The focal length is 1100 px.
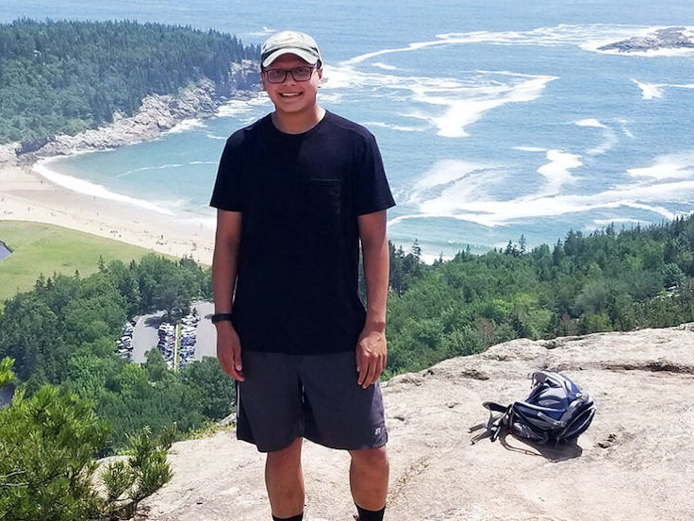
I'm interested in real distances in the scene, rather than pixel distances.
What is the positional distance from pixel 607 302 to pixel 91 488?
51007 millimetres

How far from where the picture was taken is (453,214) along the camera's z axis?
7797 cm

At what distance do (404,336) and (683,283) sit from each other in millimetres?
14792

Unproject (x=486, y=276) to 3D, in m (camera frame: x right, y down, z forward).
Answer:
(7.57, 0.88, 61.12)

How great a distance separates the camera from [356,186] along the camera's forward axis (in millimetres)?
4750

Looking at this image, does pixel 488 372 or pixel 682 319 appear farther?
pixel 682 319

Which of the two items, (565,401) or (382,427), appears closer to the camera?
(382,427)

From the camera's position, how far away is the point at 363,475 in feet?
17.3

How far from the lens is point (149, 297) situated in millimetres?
70286

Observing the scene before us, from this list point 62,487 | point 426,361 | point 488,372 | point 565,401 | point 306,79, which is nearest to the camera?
point 306,79

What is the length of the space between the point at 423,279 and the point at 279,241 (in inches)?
2281

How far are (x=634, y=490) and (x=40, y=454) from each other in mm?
3886

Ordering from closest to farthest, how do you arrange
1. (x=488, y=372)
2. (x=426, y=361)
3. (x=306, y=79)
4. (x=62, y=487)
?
(x=306, y=79)
(x=62, y=487)
(x=488, y=372)
(x=426, y=361)

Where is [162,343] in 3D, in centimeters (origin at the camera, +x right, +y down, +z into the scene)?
(-1149, 514, 6765)

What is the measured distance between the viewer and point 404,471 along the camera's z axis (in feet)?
26.0

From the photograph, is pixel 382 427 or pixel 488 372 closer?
pixel 382 427

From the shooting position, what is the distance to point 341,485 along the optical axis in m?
7.69

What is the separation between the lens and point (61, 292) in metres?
67.1

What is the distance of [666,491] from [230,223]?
12.3ft

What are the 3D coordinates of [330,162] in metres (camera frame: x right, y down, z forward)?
(-0.07, -0.41, 4.70)

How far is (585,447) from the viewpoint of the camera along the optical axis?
8282mm

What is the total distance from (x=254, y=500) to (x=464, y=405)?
2749 millimetres

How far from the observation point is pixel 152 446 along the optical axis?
8.13m
